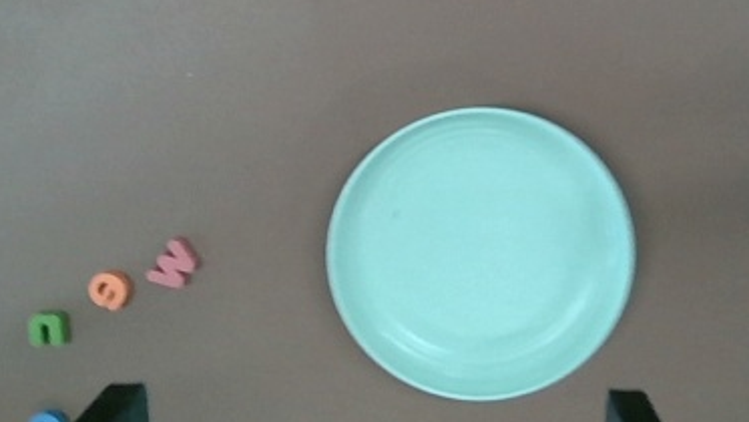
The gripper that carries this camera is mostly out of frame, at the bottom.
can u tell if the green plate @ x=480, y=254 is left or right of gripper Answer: right
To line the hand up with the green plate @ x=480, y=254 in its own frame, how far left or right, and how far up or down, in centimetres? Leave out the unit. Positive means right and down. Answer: 4.5, 7.0
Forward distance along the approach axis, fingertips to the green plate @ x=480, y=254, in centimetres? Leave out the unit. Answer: 35.7
